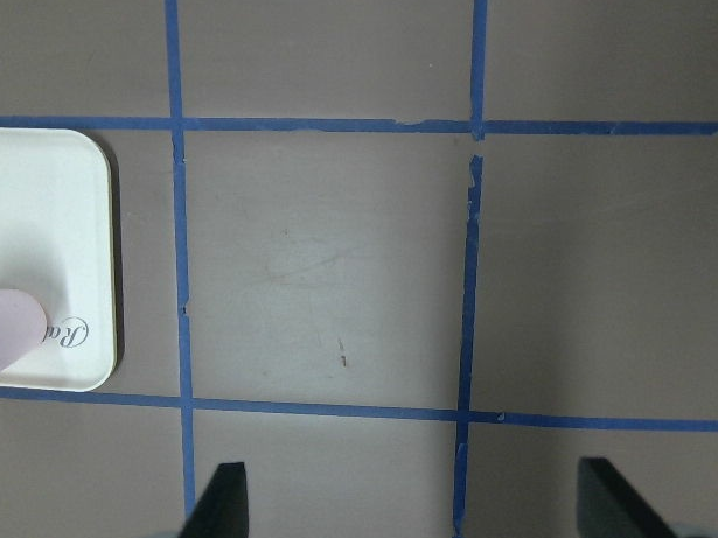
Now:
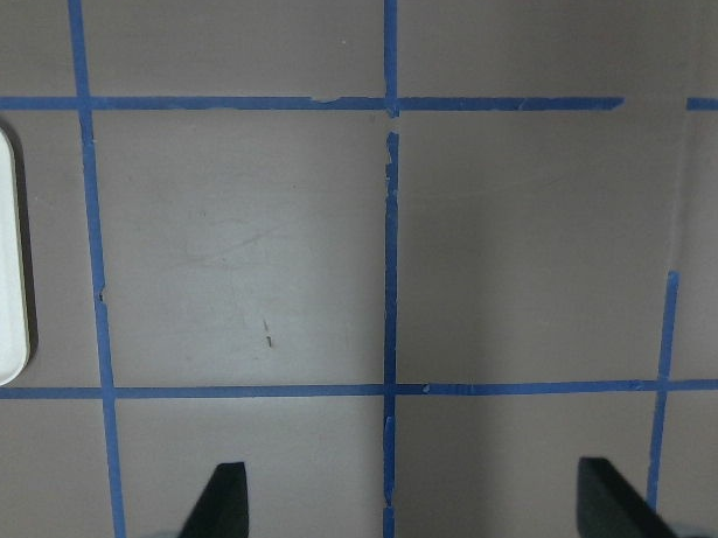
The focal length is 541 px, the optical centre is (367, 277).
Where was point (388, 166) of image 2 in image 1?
[470, 189]
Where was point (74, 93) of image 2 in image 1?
[168, 114]
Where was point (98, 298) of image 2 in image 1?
[182, 310]
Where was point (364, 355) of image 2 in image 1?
[438, 379]
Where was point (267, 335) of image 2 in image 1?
[342, 354]
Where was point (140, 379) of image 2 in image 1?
[217, 392]
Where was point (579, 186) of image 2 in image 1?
[673, 214]
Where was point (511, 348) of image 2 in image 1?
[593, 380]
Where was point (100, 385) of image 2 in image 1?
[180, 395]
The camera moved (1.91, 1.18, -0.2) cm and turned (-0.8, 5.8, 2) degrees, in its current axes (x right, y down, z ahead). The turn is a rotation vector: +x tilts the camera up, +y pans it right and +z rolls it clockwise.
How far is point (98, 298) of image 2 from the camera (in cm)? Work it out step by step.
Same point in image 1: (182, 310)
Lens distortion: small
Corrected for the turn = (182, 310) rotated by (0.8, -5.8, -2) degrees = (120, 311)
Parallax in x = 120 - 98 = 22 px
Pixels from centre = 120 - 367 = -247 px
Depth = (focal length * move right - pixels from centre * move ahead) / parallax = (541 * 1.91 - (-247) * (-0.2)) / 22 = (1033.31 - 49.4) / 22 = 983.91 / 22 = 44.7 cm
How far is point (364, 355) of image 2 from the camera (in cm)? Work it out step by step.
Same point in image 1: (438, 379)
Lens distortion: small
Corrected for the turn = (438, 379) rotated by (0.8, -5.8, -2) degrees = (386, 369)
Parallax in x = 386 - 364 = 22 px
Pixels from centre = 386 - 367 = 19 px
Depth = (focal length * move right - pixels from centre * move ahead) / parallax = (541 * 1.91 - 19 * (-0.2)) / 22 = (1033.31 - (-3.8)) / 22 = 1037.11 / 22 = 47.1 cm
